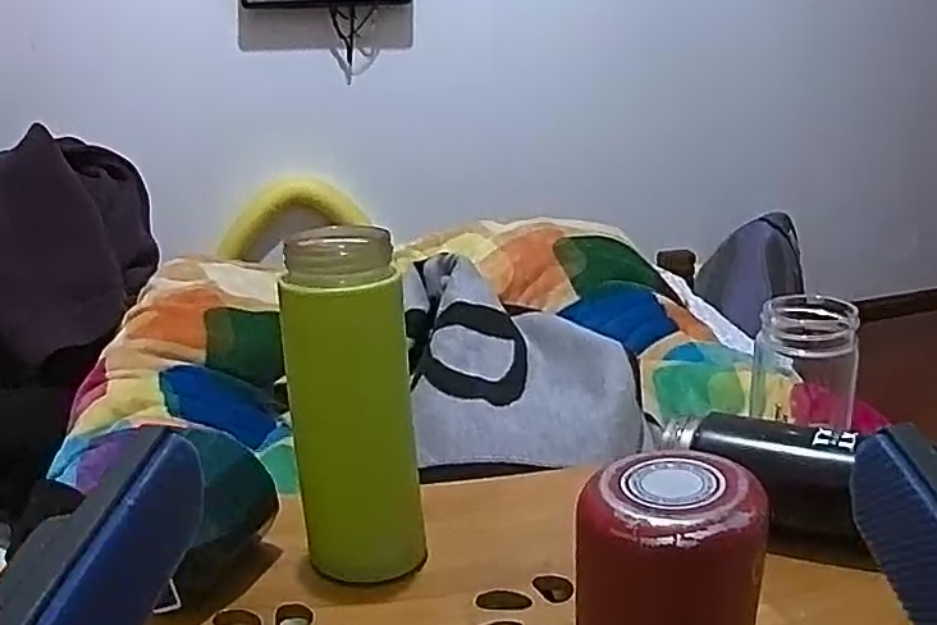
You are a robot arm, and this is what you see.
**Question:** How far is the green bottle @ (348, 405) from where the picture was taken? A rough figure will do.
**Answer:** 14 inches.

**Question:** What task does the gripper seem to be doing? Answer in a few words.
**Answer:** Handling bottles on a table

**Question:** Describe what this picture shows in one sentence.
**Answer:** Between two blue gripper fingers, several bottles, including a green one, a red one and a black one lying on its side, sit on a small table in front of a colorful patterned quilt and a pale wall.

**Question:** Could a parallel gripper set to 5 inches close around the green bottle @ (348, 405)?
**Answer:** Yes.

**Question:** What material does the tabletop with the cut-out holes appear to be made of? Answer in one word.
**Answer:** Wood

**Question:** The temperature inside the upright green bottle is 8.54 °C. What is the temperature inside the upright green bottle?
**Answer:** 8.54 °C

